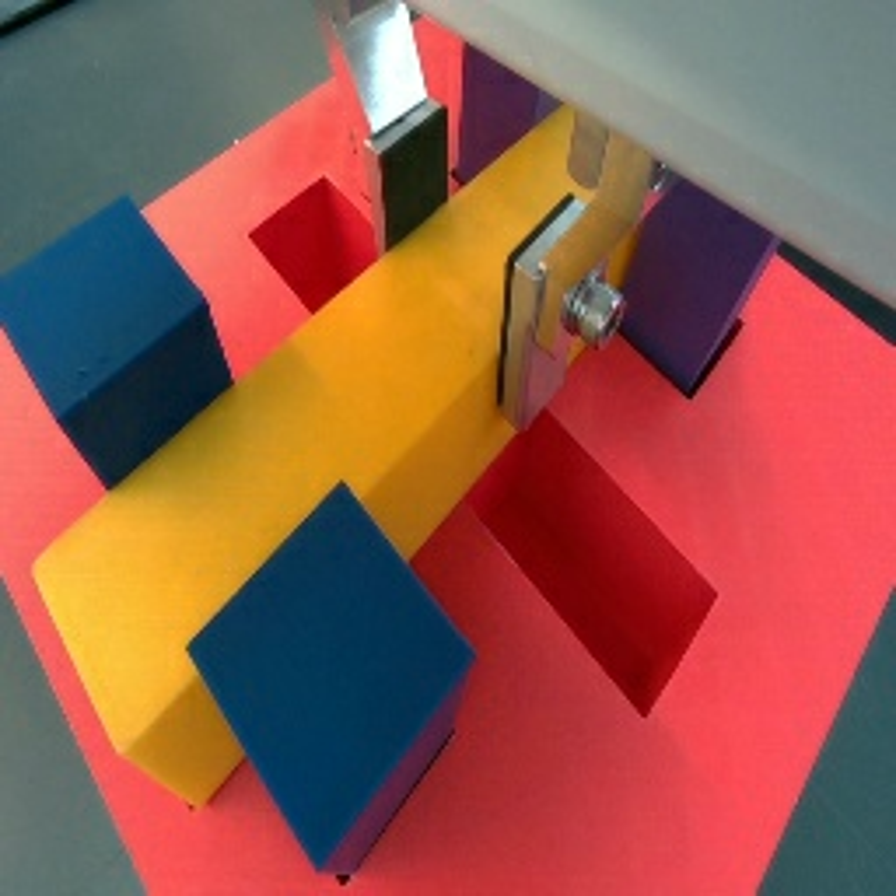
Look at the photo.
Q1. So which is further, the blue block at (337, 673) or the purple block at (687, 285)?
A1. The purple block

